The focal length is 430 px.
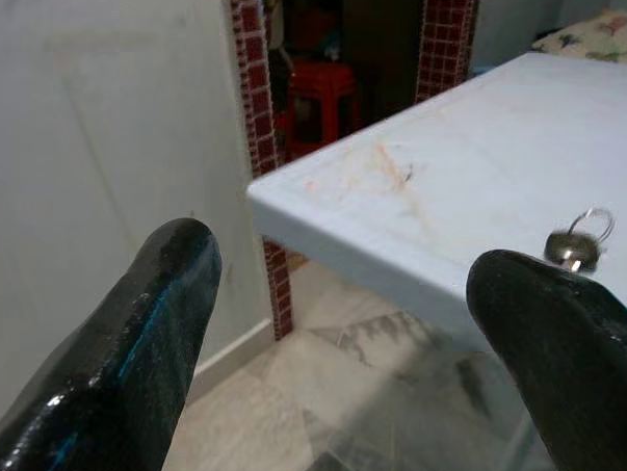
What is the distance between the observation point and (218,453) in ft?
3.012

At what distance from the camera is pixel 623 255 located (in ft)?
0.988

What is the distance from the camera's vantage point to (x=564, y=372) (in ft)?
0.232

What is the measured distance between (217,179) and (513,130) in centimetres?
55.9

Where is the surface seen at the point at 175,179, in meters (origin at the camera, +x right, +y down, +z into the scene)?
(-0.258, -0.106, 0.798)

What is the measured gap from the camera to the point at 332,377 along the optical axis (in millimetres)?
1058

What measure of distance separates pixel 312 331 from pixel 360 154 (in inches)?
31.76

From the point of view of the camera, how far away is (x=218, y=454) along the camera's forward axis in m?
0.916

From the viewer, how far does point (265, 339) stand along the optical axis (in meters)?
1.132

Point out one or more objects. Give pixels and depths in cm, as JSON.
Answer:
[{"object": "key", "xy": [576, 246], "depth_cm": 29.3}]

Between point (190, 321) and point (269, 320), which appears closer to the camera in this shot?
point (190, 321)

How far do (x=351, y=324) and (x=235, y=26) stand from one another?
80.7 cm

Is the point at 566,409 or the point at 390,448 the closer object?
the point at 566,409

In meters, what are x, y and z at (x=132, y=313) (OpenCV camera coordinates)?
(-0.028, 0.012, 0.065)

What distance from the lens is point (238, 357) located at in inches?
42.46

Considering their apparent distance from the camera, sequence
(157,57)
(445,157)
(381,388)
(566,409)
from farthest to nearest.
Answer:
(381,388), (157,57), (445,157), (566,409)

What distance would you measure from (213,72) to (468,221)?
23.54 inches

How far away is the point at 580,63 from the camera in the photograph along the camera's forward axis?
849 millimetres
